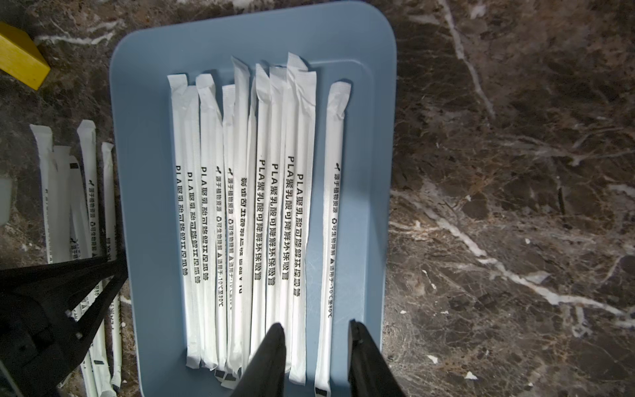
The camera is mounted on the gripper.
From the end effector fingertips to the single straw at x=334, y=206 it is 87 mm.
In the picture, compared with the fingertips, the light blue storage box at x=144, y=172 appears higher.
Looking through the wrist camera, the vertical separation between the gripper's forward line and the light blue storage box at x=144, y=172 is 32 mm up.
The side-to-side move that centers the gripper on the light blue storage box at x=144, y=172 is 132 mm left.
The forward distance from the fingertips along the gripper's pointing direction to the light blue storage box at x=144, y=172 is 99 mm.
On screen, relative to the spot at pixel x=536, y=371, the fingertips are higher.
